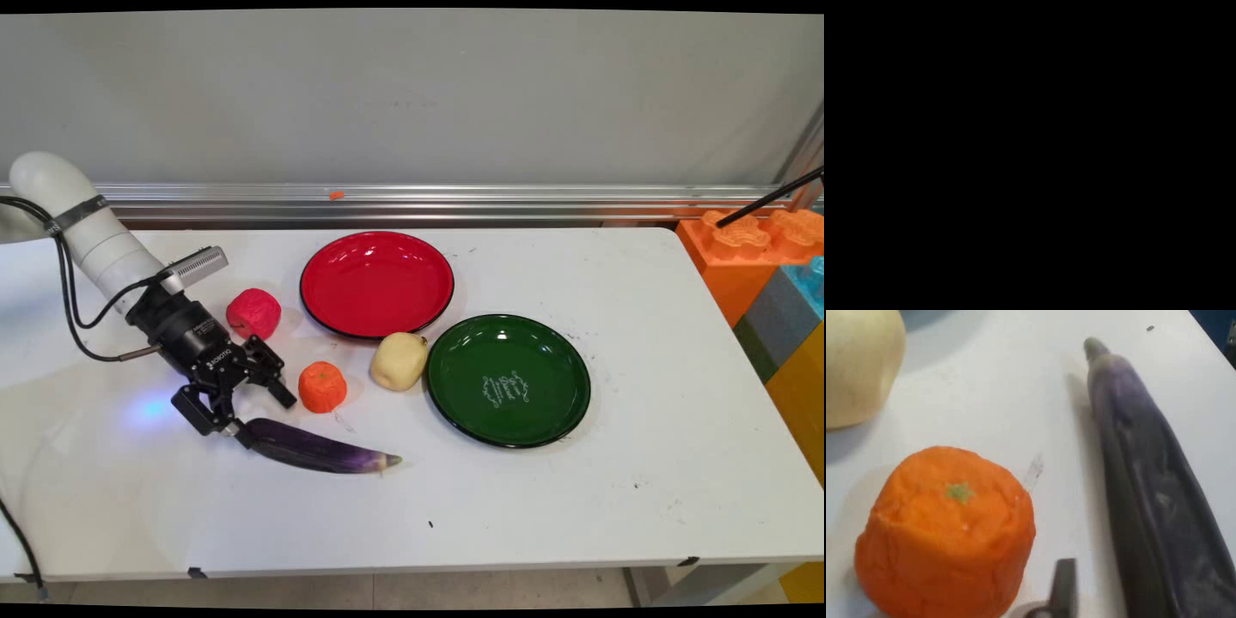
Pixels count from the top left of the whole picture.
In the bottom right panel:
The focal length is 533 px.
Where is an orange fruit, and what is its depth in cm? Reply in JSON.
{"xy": [946, 534], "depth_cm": 17.0}
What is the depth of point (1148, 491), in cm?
24.6
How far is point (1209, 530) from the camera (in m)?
0.243
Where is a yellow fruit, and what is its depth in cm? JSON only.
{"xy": [840, 348], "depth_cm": 20.2}
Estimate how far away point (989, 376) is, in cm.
29.4
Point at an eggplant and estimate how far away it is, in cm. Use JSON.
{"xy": [1160, 498], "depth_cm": 24.5}
